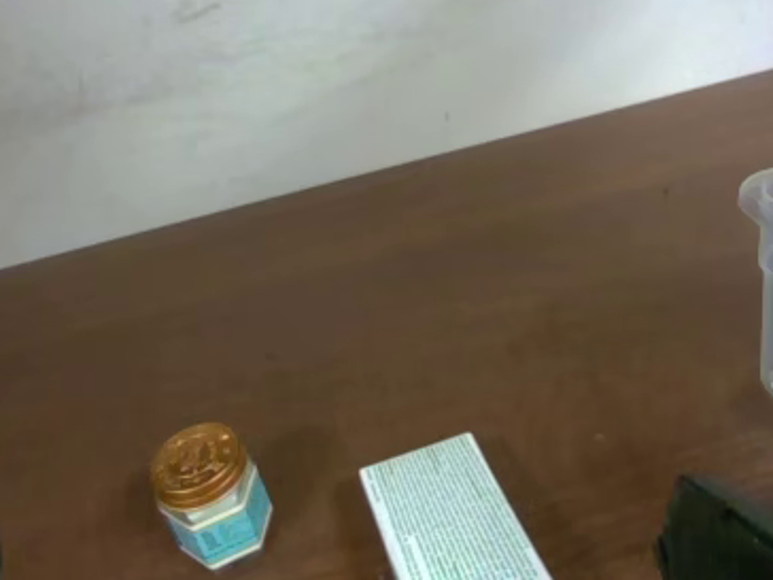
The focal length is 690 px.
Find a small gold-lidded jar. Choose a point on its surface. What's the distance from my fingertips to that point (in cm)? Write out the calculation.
Where the fingertips would meet: pixel (328, 516), depth ~ 9.5 cm
Small gold-lidded jar: pixel (202, 472), depth ~ 27.9 cm
Ahead = object depth - fingertip depth = 27.9 - 9.5 = 18.4 cm
Right of the fingertips ~ -5.3 cm
Down from the fingertips ~ 4.8 cm
Straight-line distance = sqrt(ahead**2 + right**2 + down**2) = sqrt(18.4**2 + (-5.3)**2 + 4.8**2) = 19.7 cm
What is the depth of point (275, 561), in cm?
29.4
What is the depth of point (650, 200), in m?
0.472
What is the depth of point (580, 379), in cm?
34.3
